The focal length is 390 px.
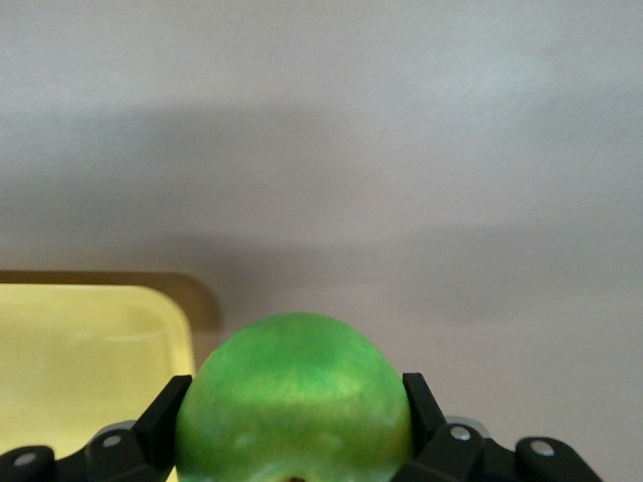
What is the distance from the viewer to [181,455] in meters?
0.12

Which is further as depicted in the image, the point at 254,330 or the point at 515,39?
the point at 515,39

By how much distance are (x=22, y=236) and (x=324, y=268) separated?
0.741 feet

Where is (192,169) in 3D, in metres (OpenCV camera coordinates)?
(-0.092, -0.051, 0.271)

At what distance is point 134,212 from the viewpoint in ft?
0.92

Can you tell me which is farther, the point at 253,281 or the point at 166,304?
the point at 253,281

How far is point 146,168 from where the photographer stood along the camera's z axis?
27.1 cm

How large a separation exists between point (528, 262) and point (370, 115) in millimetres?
165

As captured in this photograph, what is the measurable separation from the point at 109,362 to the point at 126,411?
0.05m

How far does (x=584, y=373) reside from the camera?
0.33 meters

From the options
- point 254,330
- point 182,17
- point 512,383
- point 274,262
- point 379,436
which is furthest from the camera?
point 512,383

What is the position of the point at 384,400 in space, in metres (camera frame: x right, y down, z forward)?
(0.019, 0.048, 0.119)

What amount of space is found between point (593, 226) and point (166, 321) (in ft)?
1.05

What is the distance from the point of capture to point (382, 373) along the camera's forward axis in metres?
0.13

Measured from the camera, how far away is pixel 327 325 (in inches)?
5.34

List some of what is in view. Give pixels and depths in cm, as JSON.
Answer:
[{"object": "apple", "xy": [294, 397], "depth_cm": 11.1}]

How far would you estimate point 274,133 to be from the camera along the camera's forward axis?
0.865 ft

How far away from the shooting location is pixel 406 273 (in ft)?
0.98
